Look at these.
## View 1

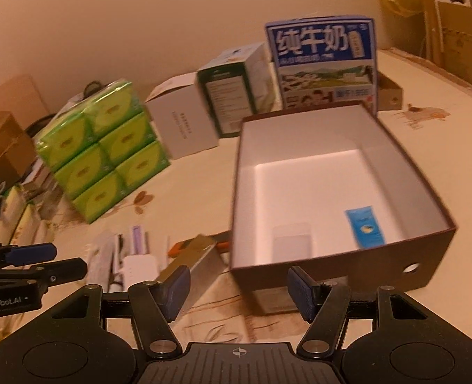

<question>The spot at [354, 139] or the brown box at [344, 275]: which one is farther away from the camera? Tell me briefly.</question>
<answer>The spot at [354, 139] is deeper.</answer>
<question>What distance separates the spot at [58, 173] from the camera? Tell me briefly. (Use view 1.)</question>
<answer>488 millimetres or so.</answer>
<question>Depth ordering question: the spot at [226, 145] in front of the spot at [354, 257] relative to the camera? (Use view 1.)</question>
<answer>no</answer>
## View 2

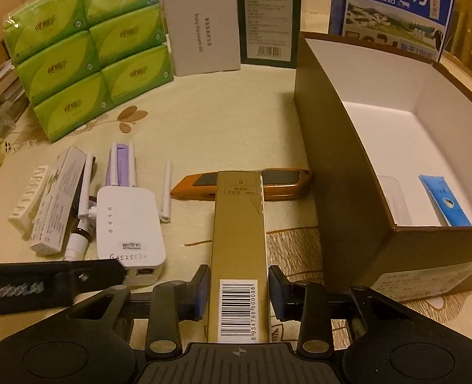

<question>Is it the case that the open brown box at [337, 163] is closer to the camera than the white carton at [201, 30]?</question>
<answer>yes</answer>
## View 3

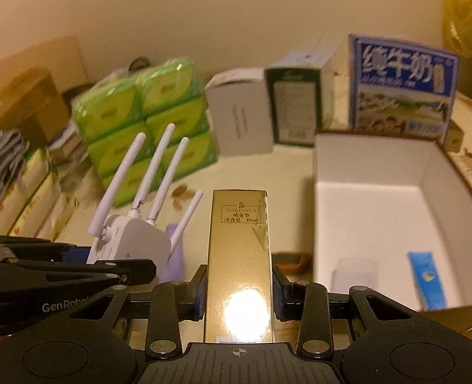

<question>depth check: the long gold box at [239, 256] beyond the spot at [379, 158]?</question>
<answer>no</answer>
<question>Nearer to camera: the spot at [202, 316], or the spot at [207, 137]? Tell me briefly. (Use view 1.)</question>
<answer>The spot at [202, 316], it seems.</answer>
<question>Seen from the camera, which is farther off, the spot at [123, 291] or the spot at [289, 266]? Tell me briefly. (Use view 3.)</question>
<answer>The farther one is the spot at [289, 266].</answer>
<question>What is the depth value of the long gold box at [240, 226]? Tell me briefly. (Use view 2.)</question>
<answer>Roughly 142 millimetres.</answer>
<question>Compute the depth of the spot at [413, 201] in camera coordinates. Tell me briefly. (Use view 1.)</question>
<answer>That's 296 millimetres.</answer>
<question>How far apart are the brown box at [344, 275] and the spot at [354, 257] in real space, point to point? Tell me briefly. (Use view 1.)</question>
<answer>Roughly 29 millimetres in a straight line.</answer>
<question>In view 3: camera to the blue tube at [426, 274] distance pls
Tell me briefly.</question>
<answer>It's 286 millimetres away.</answer>
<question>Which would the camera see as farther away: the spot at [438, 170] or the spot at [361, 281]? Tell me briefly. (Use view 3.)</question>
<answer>I think the spot at [438, 170].</answer>
